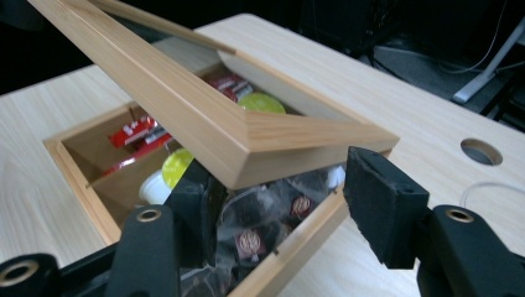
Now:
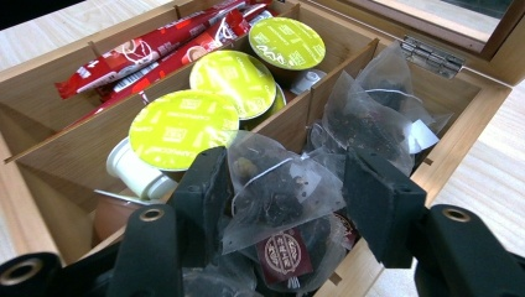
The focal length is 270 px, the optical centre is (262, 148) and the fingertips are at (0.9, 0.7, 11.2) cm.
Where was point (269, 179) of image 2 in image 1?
[244, 201]
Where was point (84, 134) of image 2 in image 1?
[130, 171]
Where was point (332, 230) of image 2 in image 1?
[279, 231]
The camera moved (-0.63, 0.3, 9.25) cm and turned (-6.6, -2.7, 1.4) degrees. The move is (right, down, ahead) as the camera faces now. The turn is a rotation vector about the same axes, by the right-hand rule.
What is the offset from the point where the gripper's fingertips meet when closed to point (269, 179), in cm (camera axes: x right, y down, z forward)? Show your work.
Same point in image 1: (244, 201)
Lens distortion: small
With the camera's turn undone = (244, 201) rotated by (6.6, 2.7, -1.4) degrees = (258, 169)
Disparity in x = 258 − 269 = -11 px
Pixels from centre = 258 − 262 = -4 px
Depth = (focal length × move right − pixels from centre × move ahead) / disparity = (270 × (-0.63) − (-4) × 9.25) / (-11) = (-170.1 − (-37)) / (-11) = -133.1 / (-11) = 12.1 cm
Right of the camera = (x − centre x) × depth / focal length = (269 − 262) × 12.1 / 270 = 0.3 cm
Down from the camera = (y − centre y) × depth / focal length = (179 − 148) × 12.1 / 270 = 1.4 cm
From the fingertips = (right, down, depth) − fingertips = (0.3, 1.4, 12.1) − (0.9, 0.7, 11.2) = (-0.6, 0.7, 0.9) cm
Between the fingers? maybe
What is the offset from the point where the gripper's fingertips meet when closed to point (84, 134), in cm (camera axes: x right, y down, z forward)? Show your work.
Same point in image 1: (130, 171)
Lens distortion: small
With the camera's turn undone = (130, 171) rotated by (6.6, 2.7, -1.4) degrees = (146, 143)
Disparity in x = 146 − 84 = 62 px
Pixels from centre = 146 − 262 = -116 px
Depth = (focal length × move right − pixels from centre × move ahead) / disparity = (270 × (-0.63) − (-116) × 9.25) / 62 = (-170.1 − (-1073)) / 62 = 902.9 / 62 = 14.6 cm
Right of the camera = (x − centre x) × depth / focal length = (84 − 262) × 14.6 / 270 = -9.6 cm
Down from the camera = (y − centre y) × depth / focal length = (134 − 148) × 14.6 / 270 = -0.8 cm
From the fingertips = (right, down, depth) − fingertips = (-9.6, -0.8, 14.6) − (0.9, 0.7, 11.2) = (-10.5, -1.5, 3.4) cm
Between the fingers? no
